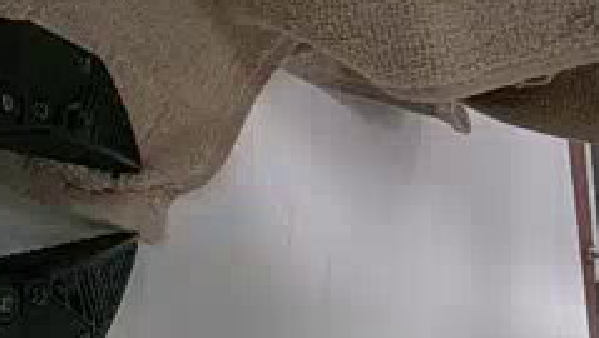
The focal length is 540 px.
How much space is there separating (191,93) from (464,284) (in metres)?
0.277

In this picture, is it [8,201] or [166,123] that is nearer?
[8,201]

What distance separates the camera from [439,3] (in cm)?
16.2

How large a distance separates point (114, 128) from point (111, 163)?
0.042 ft

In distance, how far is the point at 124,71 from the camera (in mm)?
192

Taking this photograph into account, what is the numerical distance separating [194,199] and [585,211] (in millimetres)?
3387

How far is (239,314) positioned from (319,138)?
96 millimetres

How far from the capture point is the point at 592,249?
327.5 cm

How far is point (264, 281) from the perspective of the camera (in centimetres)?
25.6

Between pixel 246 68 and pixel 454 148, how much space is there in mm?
200

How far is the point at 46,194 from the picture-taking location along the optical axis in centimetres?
18.0

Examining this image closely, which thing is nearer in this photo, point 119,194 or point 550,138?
point 119,194

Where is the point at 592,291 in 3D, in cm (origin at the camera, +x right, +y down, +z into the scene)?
(188.7, 79.0, 335.8)

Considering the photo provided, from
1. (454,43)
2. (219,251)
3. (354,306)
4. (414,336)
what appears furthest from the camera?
(414,336)

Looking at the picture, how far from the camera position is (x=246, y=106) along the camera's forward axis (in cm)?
22.9

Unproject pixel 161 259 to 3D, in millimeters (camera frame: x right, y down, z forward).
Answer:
(-55, 36, 217)

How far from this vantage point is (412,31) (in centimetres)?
16.7

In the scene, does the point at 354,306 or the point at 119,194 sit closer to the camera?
the point at 119,194

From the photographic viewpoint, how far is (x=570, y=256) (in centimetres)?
56.4

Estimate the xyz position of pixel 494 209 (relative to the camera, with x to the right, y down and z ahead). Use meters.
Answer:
(0.156, 0.032, 0.426)

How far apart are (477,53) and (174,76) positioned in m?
0.108

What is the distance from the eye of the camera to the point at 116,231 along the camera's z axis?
0.653ft

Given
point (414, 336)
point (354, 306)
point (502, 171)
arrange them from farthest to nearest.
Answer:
point (502, 171) > point (414, 336) > point (354, 306)
